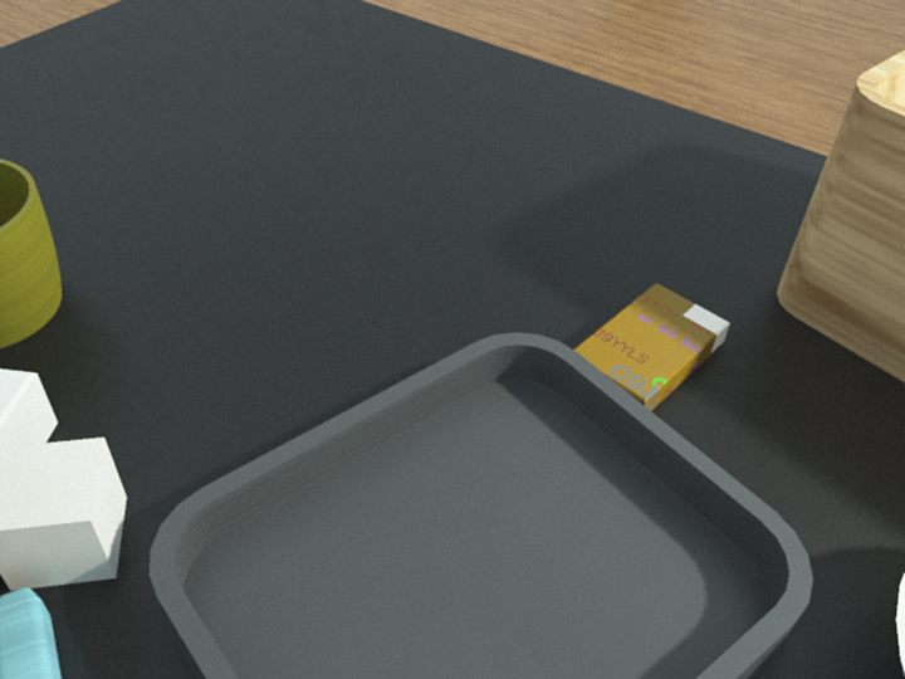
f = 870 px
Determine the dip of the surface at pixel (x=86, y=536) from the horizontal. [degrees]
90
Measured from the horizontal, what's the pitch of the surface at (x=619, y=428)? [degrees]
90
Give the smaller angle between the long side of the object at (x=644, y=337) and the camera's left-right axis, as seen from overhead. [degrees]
47
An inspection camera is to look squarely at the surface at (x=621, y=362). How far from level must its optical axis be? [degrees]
90
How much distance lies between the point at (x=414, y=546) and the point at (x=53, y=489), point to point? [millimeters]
107
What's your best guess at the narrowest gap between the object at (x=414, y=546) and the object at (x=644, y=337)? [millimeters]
5
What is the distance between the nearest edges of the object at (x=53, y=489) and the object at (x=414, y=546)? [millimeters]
15
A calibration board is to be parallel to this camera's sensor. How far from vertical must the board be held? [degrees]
44
